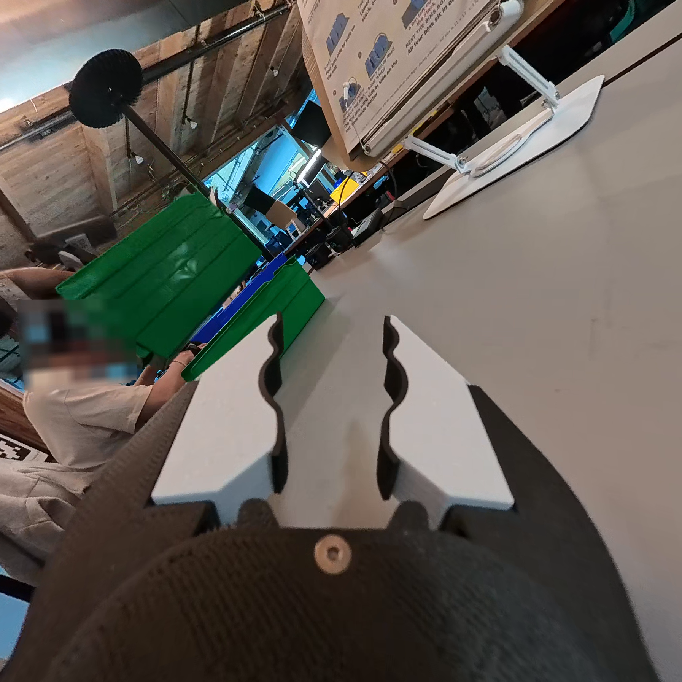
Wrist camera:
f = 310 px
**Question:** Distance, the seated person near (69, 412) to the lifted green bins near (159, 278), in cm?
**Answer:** 73.7 cm

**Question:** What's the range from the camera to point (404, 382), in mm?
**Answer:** 94 mm

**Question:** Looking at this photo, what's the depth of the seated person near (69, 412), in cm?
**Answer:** 85.7 cm

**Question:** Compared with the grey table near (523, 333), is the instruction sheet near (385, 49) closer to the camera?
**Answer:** no

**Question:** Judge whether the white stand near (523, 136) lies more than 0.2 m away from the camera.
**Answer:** yes

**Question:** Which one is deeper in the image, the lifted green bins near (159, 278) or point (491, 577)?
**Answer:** the lifted green bins near (159, 278)

